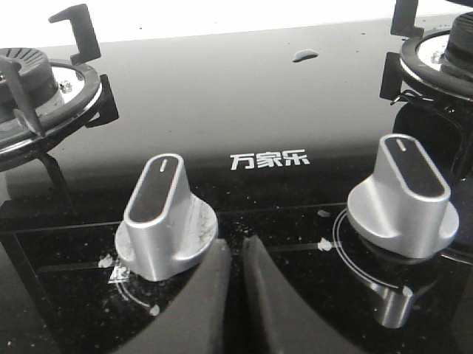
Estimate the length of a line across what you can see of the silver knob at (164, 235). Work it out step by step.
Physical span ≈ 4.4 cm
Edge pixels: (145, 279), (188, 183)
Span in the image = √((188 − 145)² + (279 − 183)²) = 105 px
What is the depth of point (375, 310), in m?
0.14
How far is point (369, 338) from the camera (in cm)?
13.2
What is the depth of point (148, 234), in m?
0.14
